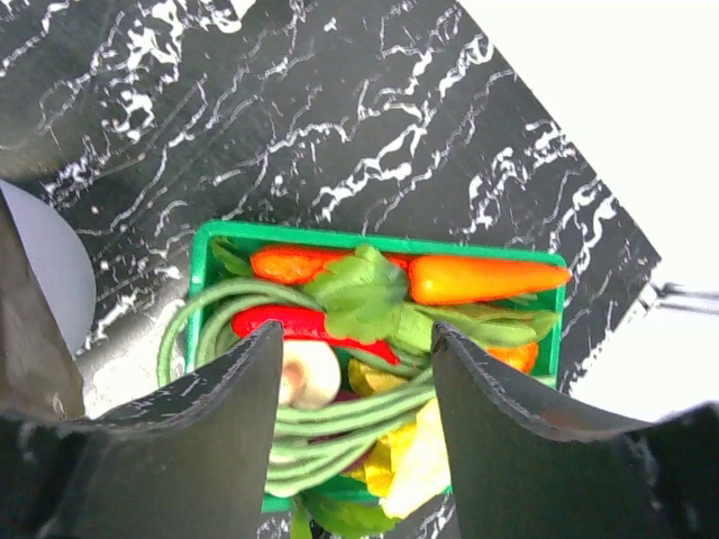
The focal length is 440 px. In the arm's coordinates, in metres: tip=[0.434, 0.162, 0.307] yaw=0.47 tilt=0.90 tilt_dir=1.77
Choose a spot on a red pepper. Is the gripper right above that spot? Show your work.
Red pepper: pixel (303, 325)
Spot straight below the gripper: (275, 294)
Error right in the picture ≈ 0.024 m
Error up in the picture ≈ -0.027 m
Picture right, in the arm's axes = (cos(yaw), sin(yaw)) = (cos(0.47), sin(0.47)) = (0.892, 0.453)
Picture up, in the arm's axes = (-sin(yaw), cos(yaw)) = (-0.453, 0.892)
Move = error right * picture right + error up * picture up = 0.024 * (0.892, 0.453) + (-0.027) * (-0.453, 0.892) = (0.034, -0.013) m
Target = tip + move = (0.434, 0.162) + (0.034, -0.013) = (0.468, 0.149) m
Distance to move = sqrt(0.034^2 + (-0.013)^2) = 0.036 m
Lined up (within 0.02 m)? 0.036 >= 0.02, so no
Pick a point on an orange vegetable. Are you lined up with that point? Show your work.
Orange vegetable: pixel (443, 280)
Spot straight below the gripper: (275, 294)
Error right in the picture ≈ 0.149 m
Error up in the picture ≈ 0.009 m
Picture right, in the arm's axes = (cos(yaw), sin(yaw)) = (cos(0.47), sin(0.47)) = (0.892, 0.453)
Picture up, in the arm's axes = (-sin(yaw), cos(yaw)) = (-0.453, 0.892)
Move = error right * picture right + error up * picture up = 0.149 * (0.892, 0.453) + 0.009 * (-0.453, 0.892) = (0.129, 0.076) m
Target = tip + move = (0.434, 0.162) + (0.129, 0.076) = (0.563, 0.238) m
Distance to move = sqrt(0.129^2 + 0.076^2) = 0.150 m
Lined up (within 0.02 m)? 0.150 >= 0.02, so no
